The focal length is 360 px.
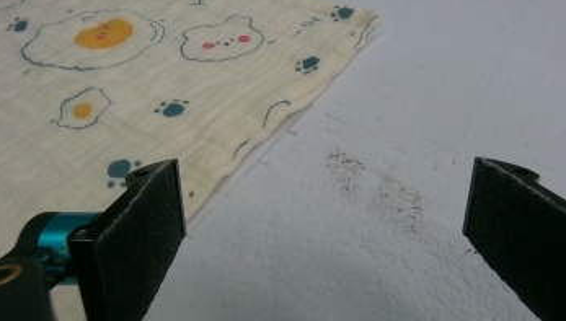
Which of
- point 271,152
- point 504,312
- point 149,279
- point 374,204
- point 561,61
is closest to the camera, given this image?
point 149,279

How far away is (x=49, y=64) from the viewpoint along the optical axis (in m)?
0.224

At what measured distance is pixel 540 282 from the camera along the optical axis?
7.2 cm

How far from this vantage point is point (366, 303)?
0.124 m

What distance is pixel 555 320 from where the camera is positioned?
6.9cm

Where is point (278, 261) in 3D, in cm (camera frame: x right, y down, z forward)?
(-0.2, 3.9, 13.6)

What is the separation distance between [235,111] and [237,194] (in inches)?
2.12

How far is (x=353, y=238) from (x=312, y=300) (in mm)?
30

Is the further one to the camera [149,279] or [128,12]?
[128,12]

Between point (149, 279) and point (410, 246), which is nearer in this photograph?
point (149, 279)

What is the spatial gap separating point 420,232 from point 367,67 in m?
0.110

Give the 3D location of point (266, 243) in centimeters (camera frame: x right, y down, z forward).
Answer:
(-0.6, 3.3, 14.1)

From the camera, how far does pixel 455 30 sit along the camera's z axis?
0.235m

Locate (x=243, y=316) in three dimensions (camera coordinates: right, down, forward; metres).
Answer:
(-0.014, 0.055, 0.123)

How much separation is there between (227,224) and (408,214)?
0.075 meters

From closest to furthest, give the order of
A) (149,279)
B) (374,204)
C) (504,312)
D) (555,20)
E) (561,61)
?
(149,279) < (504,312) < (374,204) < (561,61) < (555,20)

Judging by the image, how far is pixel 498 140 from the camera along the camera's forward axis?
0.172 meters

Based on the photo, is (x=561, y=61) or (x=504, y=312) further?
(x=561, y=61)

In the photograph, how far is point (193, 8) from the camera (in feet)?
0.863

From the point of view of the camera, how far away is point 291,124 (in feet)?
0.600

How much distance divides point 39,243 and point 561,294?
0.103 metres

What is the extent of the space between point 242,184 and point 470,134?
0.115m

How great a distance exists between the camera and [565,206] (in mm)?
68
